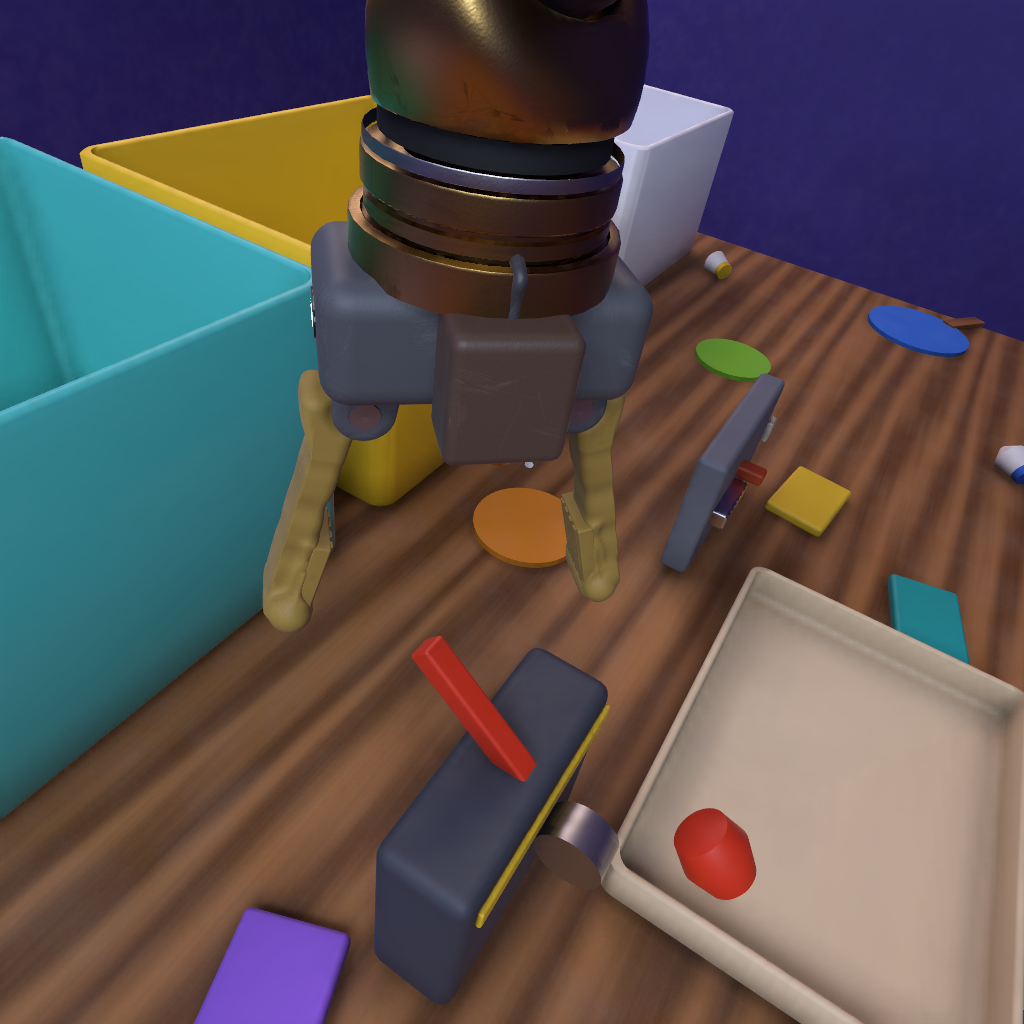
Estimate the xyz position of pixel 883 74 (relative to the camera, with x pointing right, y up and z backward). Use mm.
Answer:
(940, 1107, -1821)

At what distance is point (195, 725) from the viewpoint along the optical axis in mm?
473

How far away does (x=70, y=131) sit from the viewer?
1.736m

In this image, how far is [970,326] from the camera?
114.6 centimetres

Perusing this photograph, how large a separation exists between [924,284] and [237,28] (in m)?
2.036

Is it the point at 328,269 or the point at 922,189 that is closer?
the point at 328,269

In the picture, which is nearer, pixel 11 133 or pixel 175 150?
pixel 175 150

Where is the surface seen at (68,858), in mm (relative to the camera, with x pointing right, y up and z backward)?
(-249, -194, -404)

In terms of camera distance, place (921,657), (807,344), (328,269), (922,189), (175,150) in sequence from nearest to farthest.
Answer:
(328,269) < (921,657) < (175,150) < (807,344) < (922,189)

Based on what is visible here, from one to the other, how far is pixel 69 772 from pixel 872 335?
112.1 centimetres

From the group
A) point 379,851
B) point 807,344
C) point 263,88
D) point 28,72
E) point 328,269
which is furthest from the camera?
point 263,88

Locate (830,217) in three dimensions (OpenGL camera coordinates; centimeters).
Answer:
(90.6, 83.8, -204.8)

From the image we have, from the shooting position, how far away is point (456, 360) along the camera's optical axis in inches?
6.27

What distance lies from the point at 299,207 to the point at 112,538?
589 millimetres

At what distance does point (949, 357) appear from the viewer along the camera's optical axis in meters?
1.063

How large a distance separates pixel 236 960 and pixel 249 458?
11.00 inches

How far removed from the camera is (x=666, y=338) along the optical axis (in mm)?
983

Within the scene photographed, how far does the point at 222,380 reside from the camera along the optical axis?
40.8cm

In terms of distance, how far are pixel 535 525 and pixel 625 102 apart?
509 millimetres

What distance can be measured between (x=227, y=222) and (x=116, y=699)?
357 millimetres

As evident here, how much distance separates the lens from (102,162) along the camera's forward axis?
0.597m

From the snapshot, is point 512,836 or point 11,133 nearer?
point 512,836

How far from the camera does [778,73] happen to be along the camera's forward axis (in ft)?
6.348
